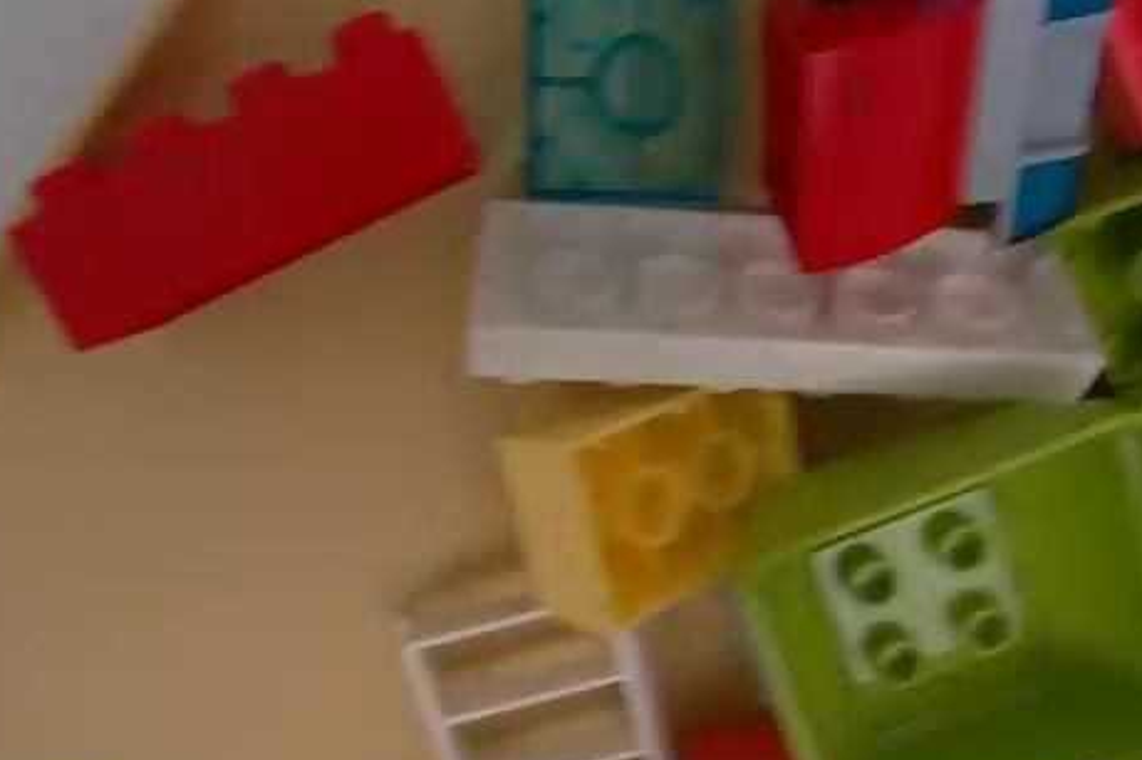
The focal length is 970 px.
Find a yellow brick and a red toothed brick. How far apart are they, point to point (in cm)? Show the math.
Yellow brick: at (632, 508), depth ≈ 15.1 cm
Red toothed brick: at (251, 189), depth ≈ 13.4 cm
Gap across the image ≈ 7.0 cm
Depth gap = 15.1 - 13.4 = 1.7 cm
Distance = √(gap across the image² + depth gap²) = √(7.0² + 1.7²) = 7.2 cm
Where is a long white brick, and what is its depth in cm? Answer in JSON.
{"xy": [784, 305], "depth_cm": 14.8}
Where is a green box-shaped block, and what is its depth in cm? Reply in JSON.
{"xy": [1004, 644], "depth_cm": 16.7}
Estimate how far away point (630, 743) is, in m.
0.183
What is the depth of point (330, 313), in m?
0.171
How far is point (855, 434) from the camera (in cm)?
17.4
